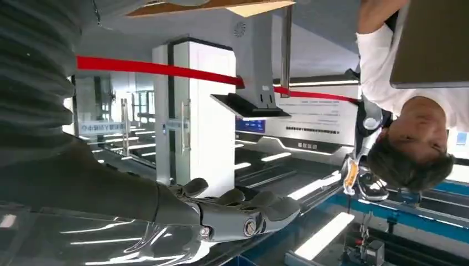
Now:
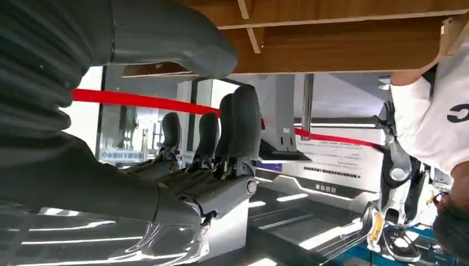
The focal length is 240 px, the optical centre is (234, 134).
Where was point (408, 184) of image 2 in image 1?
[379, 132]
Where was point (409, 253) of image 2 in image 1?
[379, 193]
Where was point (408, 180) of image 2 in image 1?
[379, 128]
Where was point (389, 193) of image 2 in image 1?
[362, 142]
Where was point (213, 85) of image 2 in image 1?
[189, 48]
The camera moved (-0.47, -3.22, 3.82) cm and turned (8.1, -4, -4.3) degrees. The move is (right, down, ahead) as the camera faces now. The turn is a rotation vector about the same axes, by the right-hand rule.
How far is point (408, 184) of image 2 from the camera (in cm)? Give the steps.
In image 1: (379, 132)
Lens distortion: small
Corrected for the turn = (379, 132) rotated by (-8.1, 4, 4.3) degrees = (403, 179)
Disparity in x = 403 - 408 = -5 px, too small to triangulate
Estimated depth ≈ 152.5 cm
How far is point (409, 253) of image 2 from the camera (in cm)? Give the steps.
In image 1: (379, 193)
Lens distortion: small
Corrected for the turn = (379, 193) rotated by (-8.1, 4, 4.3) degrees = (405, 247)
Disparity in y = 247 - 253 = -6 px, too small to triangulate
Estimated depth ≈ 169.0 cm
